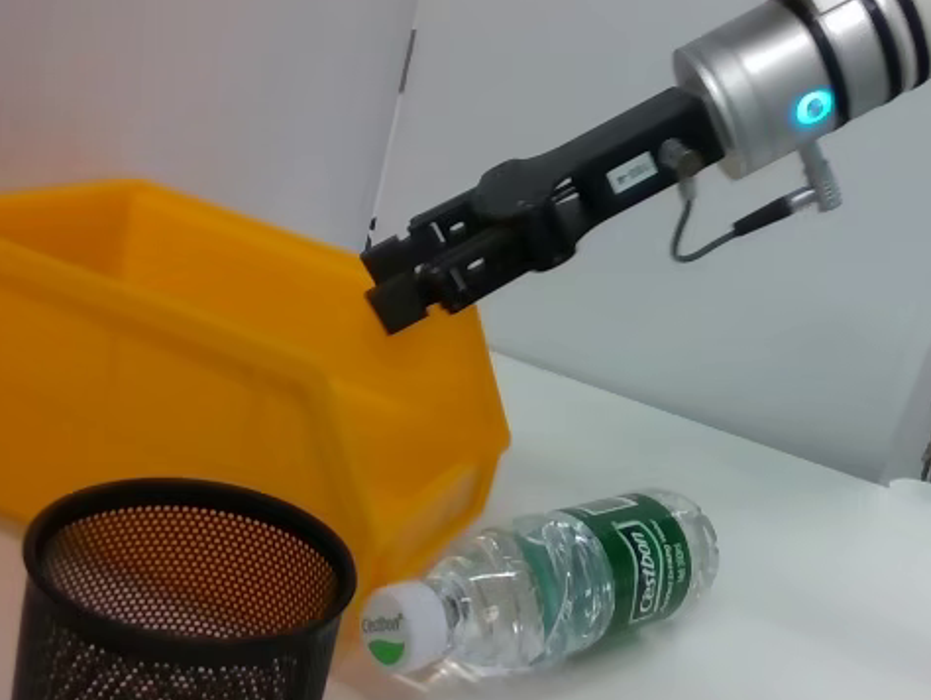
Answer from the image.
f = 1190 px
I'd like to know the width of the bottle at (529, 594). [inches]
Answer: 2.3 inches
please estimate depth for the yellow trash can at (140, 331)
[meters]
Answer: 0.440 meters
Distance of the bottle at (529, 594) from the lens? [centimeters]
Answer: 46.2 centimeters
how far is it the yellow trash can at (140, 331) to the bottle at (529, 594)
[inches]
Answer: 6.9 inches
